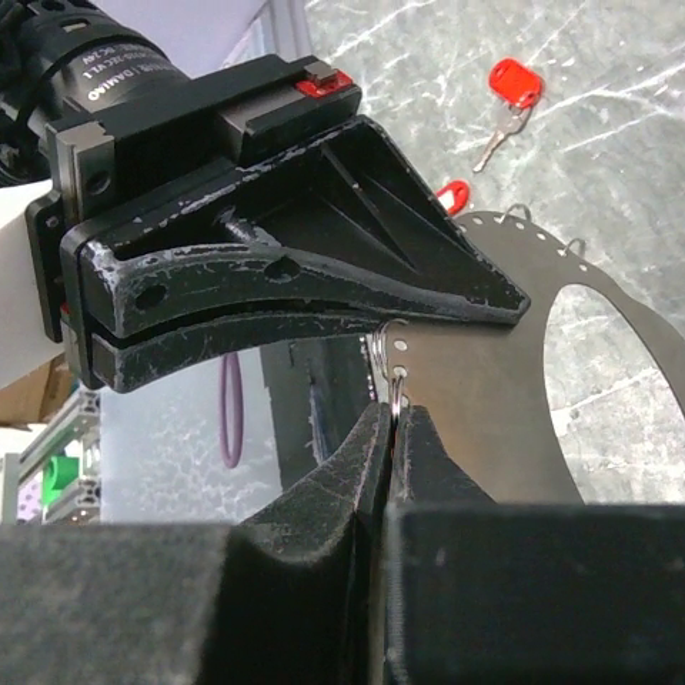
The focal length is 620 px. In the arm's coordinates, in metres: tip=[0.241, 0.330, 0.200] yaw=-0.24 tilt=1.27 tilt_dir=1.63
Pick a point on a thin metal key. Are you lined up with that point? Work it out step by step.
Thin metal key: at (513, 122)
Where the gripper would land if lowered vertically: (511, 433)
Error right in the picture ≈ -0.089 m
Error up in the picture ≈ 0.216 m
Picture right, in the arm's axes = (cos(yaw), sin(yaw)) = (cos(-0.24), sin(-0.24)) = (0.971, -0.238)
Picture up, in the arm's axes = (-sin(yaw), cos(yaw)) = (0.238, 0.971)
Move = error right × picture right + error up × picture up = -0.089 × (0.971, -0.238) + 0.216 × (0.238, 0.971) = (-0.035, 0.231) m
New position = tip + move = (0.241, 0.330) + (-0.035, 0.231) = (0.206, 0.561) m
Length of the move = √((-0.035)² + 0.231²) = 0.234 m
Lined up (within 0.02 m)? 0.234 ≥ 0.02, so no
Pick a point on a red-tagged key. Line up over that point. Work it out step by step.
Red-tagged key: at (517, 84)
Where the gripper would land if lowered vertically: (511, 433)
Error right in the picture ≈ -0.081 m
Error up in the picture ≈ 0.238 m
Picture right, in the arm's axes = (cos(yaw), sin(yaw)) = (cos(-0.24), sin(-0.24)) = (0.971, -0.238)
Picture up, in the arm's axes = (-sin(yaw), cos(yaw)) = (0.238, 0.971)
Move = error right × picture right + error up × picture up = -0.081 × (0.971, -0.238) + 0.238 × (0.238, 0.971) = (-0.022, 0.250) m
New position = tip + move = (0.241, 0.330) + (-0.022, 0.250) = (0.219, 0.580) m
Length of the move = √((-0.022)² + 0.250²) = 0.251 m
Lined up before the move (within 0.02 m)? 0.251 ≥ 0.02, so no
